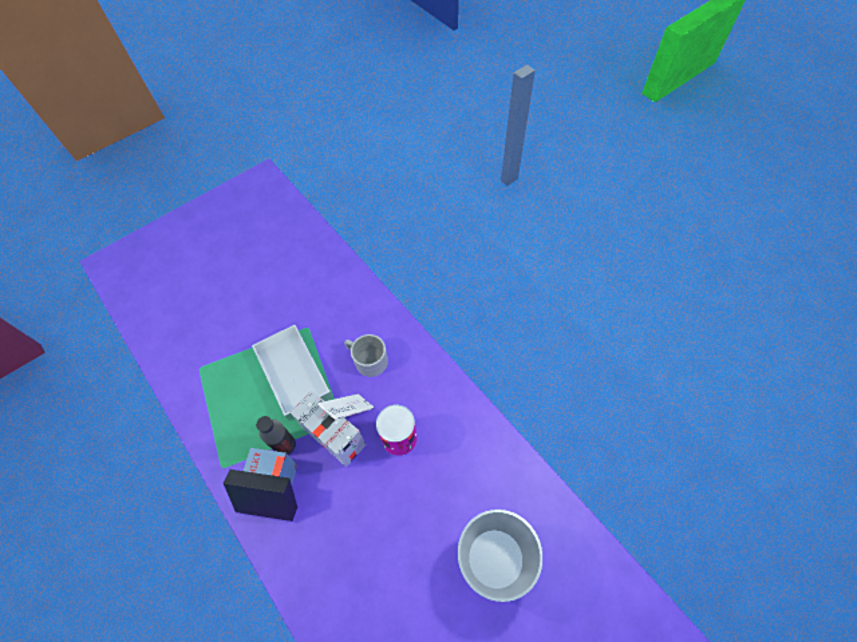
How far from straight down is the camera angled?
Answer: 29°.
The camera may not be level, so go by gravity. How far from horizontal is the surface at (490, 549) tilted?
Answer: 0°.
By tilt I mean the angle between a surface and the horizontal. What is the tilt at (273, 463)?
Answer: 1°.
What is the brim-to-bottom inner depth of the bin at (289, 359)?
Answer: 3.2 cm.
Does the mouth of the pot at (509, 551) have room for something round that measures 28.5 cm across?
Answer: Nope.
